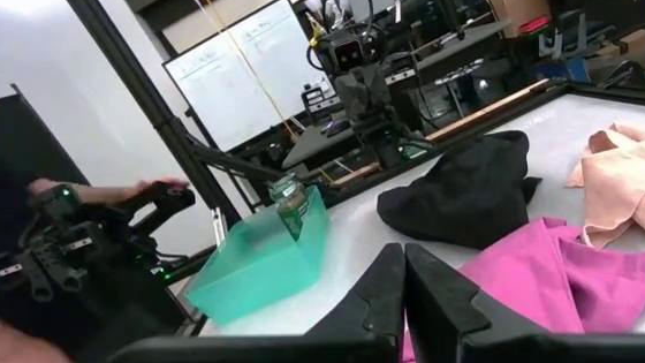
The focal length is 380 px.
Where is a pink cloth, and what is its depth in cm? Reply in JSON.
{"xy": [579, 287], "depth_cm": 27.2}
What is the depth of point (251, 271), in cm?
50.3
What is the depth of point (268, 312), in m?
0.51
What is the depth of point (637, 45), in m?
3.30
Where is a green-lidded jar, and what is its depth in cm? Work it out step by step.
Pixel: (288, 195)
Opposite edges: (279, 213), (308, 200)
Span in pixels = √((308 - 279)² + (213 - 200)²) = 32 px
Physical span ≈ 5.2 cm
Distance = focal length × physical span / span in pixels = 380 × 5.2 / 32 = 61.8 cm
